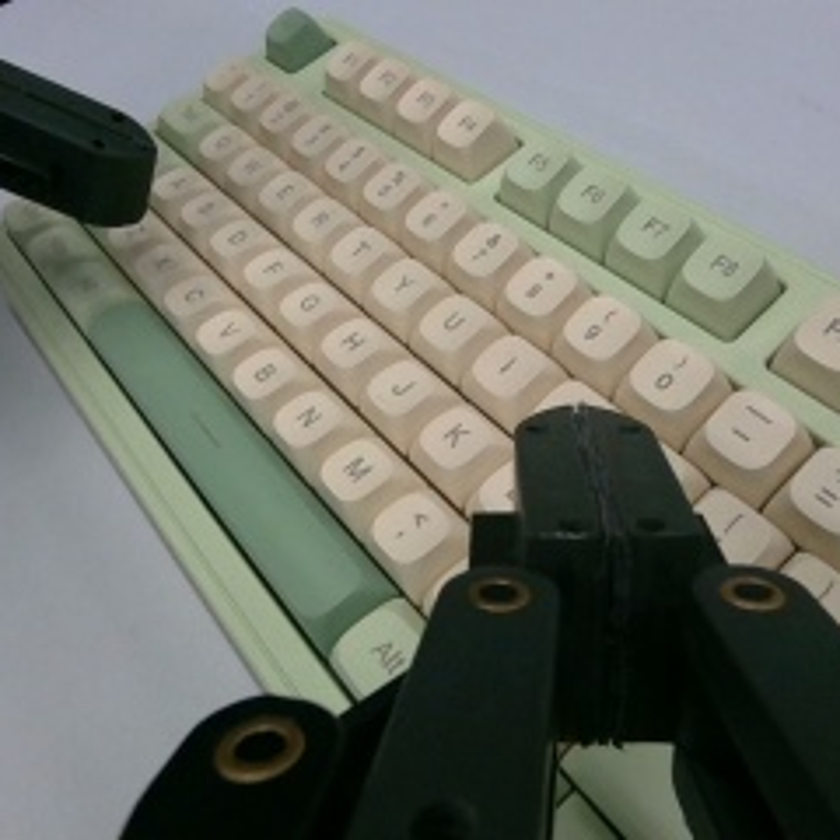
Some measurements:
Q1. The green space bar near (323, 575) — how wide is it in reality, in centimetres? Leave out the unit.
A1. 1.7

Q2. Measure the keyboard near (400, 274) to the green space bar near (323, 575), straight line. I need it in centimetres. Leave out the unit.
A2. 7.6

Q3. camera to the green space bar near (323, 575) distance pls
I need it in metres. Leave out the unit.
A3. 0.143

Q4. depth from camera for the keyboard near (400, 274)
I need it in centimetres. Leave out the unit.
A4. 18.3

